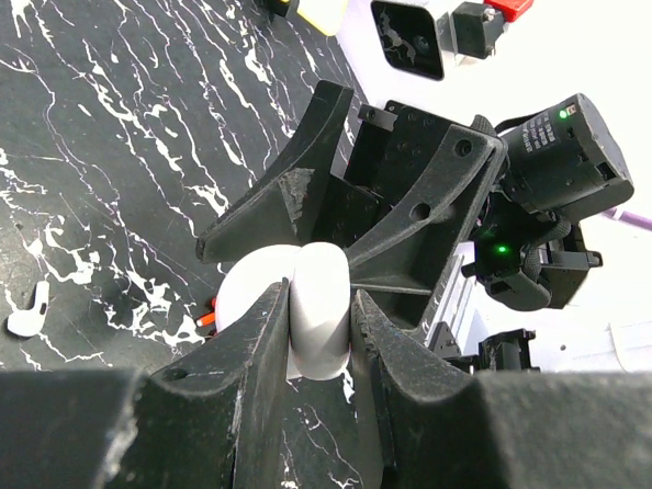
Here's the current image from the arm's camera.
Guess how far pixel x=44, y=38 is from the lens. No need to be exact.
29 cm
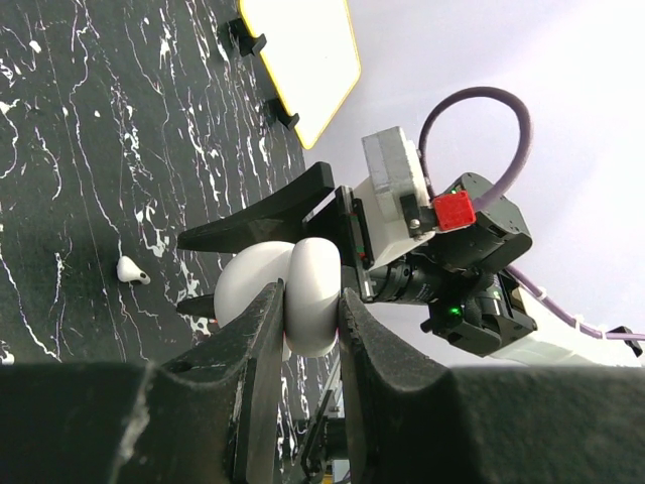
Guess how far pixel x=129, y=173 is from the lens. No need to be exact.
29 cm
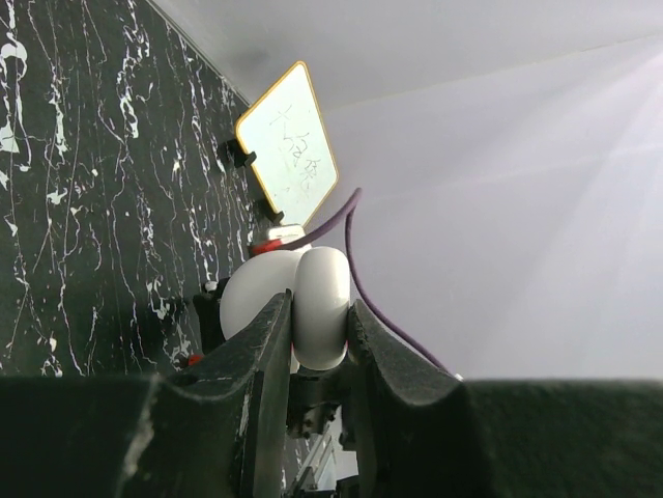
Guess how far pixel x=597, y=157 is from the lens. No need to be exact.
85 cm
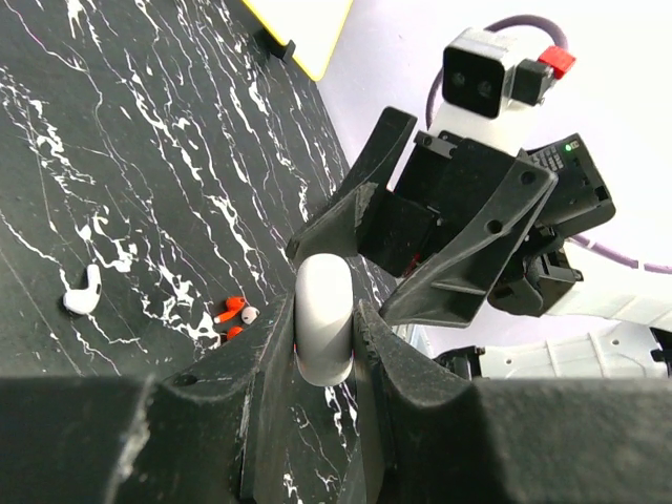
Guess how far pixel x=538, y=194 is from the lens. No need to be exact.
22 cm
